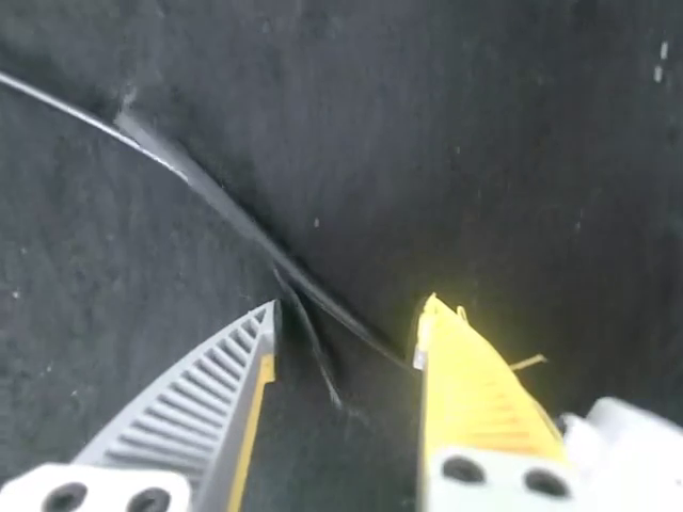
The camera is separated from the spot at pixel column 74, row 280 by 5 inches.
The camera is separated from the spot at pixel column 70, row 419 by 6 inches.
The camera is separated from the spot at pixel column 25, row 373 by 6 inches.
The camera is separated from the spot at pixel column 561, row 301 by 5 inches.
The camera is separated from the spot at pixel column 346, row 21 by 5 inches.
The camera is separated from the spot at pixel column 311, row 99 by 5 inches.
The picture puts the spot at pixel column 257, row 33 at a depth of 5 inches.
